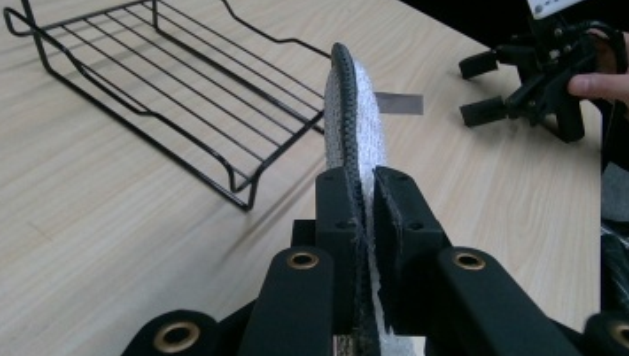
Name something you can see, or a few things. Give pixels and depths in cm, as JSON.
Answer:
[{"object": "rack", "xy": [174, 103], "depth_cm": 30.7}, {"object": "insole", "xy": [355, 130], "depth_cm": 13.0}]

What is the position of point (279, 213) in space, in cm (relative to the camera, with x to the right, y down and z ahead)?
(-2.4, 2.4, 26.3)

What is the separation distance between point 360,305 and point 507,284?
0.033m

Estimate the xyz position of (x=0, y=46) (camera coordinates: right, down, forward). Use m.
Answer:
(-0.242, -0.101, 0.303)

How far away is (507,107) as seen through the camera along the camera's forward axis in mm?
356

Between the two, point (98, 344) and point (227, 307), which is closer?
point (98, 344)

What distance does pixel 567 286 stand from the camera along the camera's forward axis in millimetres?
286

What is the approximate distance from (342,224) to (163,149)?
0.731 ft

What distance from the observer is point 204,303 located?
21.4cm

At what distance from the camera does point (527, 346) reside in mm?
50

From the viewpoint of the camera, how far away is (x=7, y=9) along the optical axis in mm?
245

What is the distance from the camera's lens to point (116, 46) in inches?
13.27

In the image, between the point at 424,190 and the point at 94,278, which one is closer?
the point at 94,278

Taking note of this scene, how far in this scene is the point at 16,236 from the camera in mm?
213

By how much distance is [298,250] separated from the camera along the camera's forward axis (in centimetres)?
7.5

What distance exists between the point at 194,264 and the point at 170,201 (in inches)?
1.89

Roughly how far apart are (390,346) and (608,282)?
384mm

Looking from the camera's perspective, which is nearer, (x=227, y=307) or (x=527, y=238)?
(x=227, y=307)
